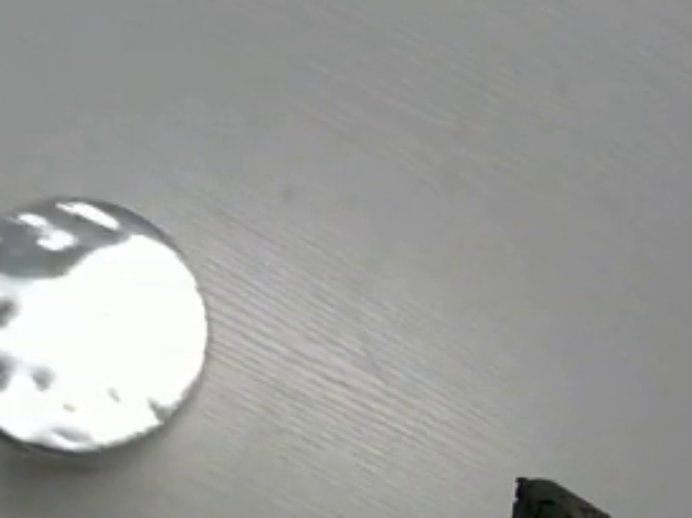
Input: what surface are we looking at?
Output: plain grey surface with a faint wood-like grain
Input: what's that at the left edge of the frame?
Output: It's a round, shiny silver object, maybe a lid or metal top, partly cut off by the frame.
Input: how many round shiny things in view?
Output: There's just one.
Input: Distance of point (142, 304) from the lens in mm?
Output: That's 215 mm.
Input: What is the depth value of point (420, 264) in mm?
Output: The camera is 387 mm from point (420, 264).
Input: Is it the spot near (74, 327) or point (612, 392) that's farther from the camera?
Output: Point (612, 392), I'd say.
